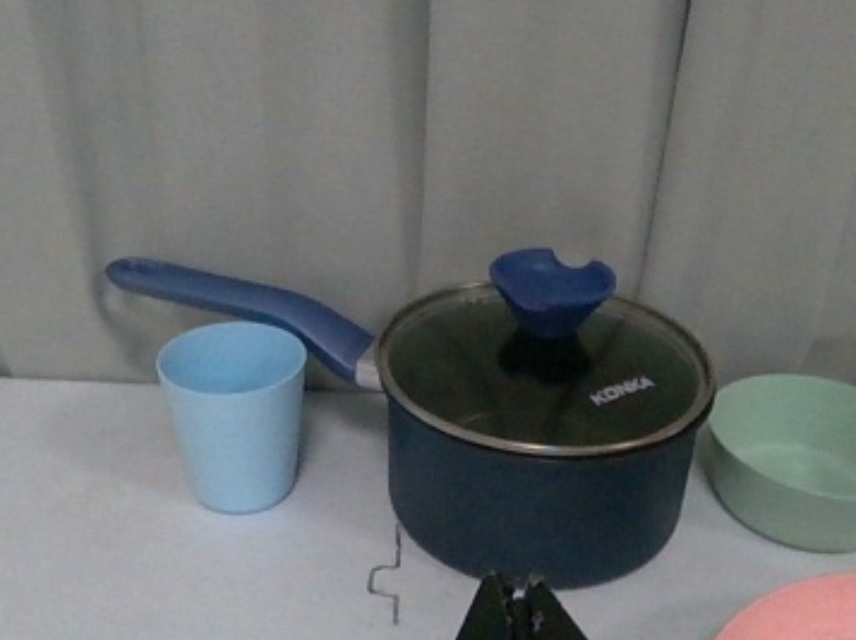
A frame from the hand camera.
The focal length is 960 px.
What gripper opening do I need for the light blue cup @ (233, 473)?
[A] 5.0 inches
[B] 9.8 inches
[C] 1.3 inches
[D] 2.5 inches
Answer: [D]
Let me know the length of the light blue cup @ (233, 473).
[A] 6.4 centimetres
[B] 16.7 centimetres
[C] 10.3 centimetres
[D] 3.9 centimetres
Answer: [C]
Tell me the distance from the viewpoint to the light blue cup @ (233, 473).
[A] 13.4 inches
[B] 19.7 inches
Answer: [B]
